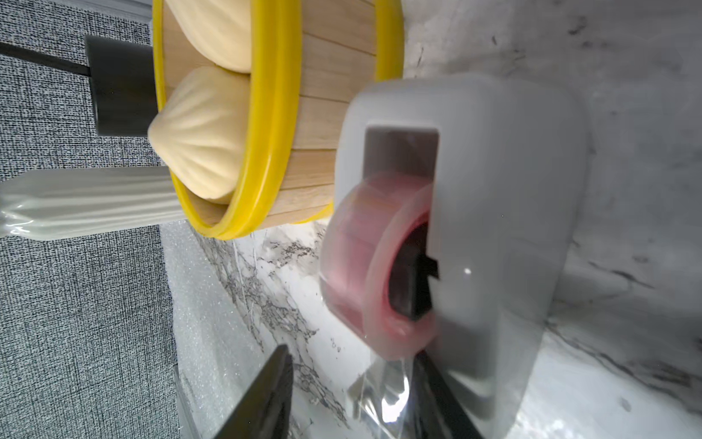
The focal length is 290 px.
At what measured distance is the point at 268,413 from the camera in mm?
73

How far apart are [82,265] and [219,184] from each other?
2.022 feet

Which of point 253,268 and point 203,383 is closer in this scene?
point 253,268

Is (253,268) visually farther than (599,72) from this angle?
Yes

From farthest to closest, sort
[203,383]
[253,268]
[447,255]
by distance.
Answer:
[203,383]
[253,268]
[447,255]

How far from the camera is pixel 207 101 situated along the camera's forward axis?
0.133m

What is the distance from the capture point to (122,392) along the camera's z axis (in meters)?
0.661

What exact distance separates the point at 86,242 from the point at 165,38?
551 mm

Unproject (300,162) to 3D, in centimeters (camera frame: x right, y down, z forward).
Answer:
(-1.9, -2.0, 10.6)

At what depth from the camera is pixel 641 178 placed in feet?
0.229

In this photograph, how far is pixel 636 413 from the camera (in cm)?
8.0

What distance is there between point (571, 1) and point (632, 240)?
60 millimetres

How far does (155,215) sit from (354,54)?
29.1 centimetres

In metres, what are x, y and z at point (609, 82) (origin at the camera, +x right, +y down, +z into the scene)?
(0.065, -0.032, 0.070)

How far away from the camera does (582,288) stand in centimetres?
8.3

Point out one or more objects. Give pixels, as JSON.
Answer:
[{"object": "tape dispenser", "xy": [505, 218]}]

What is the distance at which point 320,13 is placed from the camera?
89mm

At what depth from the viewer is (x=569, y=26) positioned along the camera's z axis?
7.4cm
